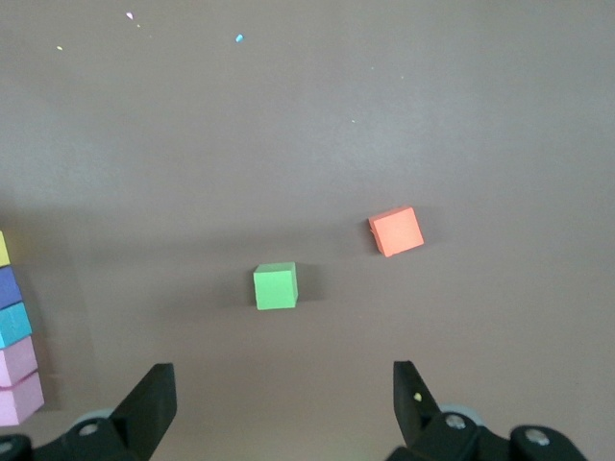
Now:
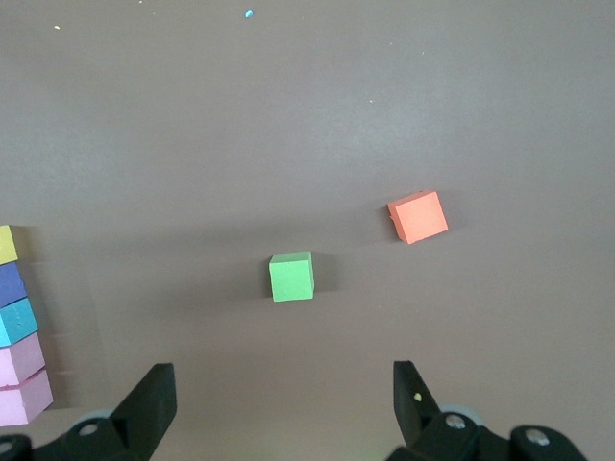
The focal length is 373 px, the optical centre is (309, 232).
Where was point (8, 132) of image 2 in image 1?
[10, 144]
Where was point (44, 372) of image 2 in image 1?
[36, 374]
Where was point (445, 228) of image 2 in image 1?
[421, 242]
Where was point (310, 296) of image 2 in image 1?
[293, 305]
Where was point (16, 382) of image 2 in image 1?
[9, 384]
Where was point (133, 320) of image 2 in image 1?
[123, 325]
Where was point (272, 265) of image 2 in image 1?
[256, 275]
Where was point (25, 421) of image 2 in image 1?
[16, 422]
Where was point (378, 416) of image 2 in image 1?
[358, 422]
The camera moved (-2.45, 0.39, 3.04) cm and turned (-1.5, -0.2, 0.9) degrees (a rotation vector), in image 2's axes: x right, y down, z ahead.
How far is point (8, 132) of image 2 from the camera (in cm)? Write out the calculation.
Match in image 1: (10, 144)
Lens distortion: small
Without the rotation = (10, 144) rotated by (1.5, 0.2, -0.9) degrees = (9, 139)
Disparity in y = 139 − 132 = 7 px, too small to triangulate
Estimated depth ≈ 58.1 cm
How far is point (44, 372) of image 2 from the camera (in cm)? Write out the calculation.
Match in image 1: (36, 374)
Lens distortion: small
Without the rotation = (36, 374) rotated by (1.5, 0.2, -0.9) degrees = (43, 367)
Disparity in y = 367 − 372 = -5 px, too small to triangulate
Estimated depth ≈ 64.4 cm
